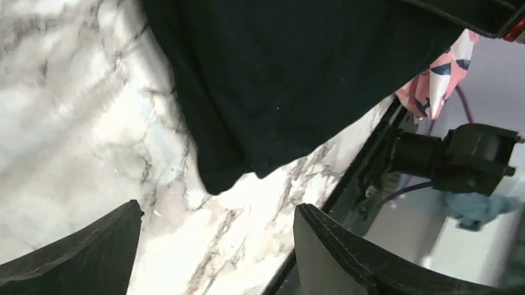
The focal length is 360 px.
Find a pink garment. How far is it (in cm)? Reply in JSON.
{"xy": [424, 94], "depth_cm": 46.6}
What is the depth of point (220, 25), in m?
0.204
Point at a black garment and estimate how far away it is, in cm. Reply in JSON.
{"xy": [285, 39], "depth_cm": 23.2}
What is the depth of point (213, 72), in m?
0.220
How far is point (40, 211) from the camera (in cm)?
18.6
